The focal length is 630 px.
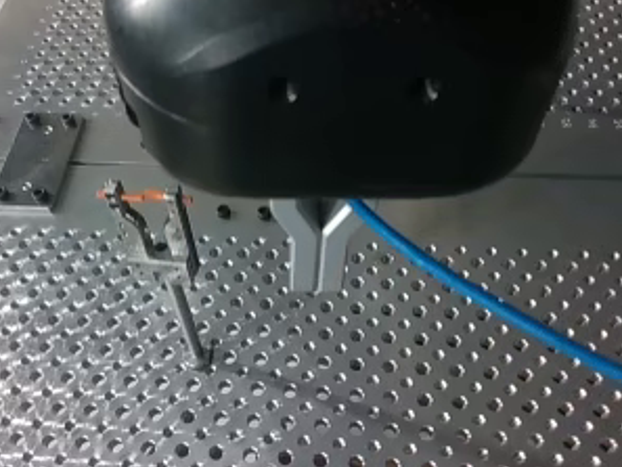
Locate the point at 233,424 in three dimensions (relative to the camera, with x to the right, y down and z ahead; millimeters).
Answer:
(-46, 113, 374)

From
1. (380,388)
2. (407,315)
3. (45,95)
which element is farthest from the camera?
(45,95)

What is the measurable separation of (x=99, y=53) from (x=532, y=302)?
16.65 inches

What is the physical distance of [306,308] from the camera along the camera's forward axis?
0.419m

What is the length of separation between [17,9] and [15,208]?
0.259 meters

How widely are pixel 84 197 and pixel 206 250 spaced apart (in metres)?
0.110

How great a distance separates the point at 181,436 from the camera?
36.9 centimetres

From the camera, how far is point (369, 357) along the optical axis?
39.9 centimetres

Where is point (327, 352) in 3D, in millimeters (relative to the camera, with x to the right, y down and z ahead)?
(11, 75, 400)

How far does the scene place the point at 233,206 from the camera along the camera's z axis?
18.51 inches

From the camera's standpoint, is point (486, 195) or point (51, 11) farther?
point (51, 11)

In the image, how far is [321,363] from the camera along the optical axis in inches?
15.83

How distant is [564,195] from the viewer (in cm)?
47.3

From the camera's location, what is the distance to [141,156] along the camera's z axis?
50.0cm

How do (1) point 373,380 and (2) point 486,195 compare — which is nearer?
(1) point 373,380

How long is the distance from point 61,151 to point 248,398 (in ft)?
0.844

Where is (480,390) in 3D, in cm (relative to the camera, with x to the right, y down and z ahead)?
(10.1, 9.4, 38.6)

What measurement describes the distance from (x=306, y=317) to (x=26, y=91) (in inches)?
13.04

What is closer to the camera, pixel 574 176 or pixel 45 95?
pixel 574 176

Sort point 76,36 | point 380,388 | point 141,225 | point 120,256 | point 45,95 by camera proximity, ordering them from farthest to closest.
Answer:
point 76,36
point 45,95
point 120,256
point 380,388
point 141,225

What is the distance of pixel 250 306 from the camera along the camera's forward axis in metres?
0.420

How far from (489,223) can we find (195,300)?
8.36 inches

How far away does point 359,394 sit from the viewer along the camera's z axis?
38.8 centimetres
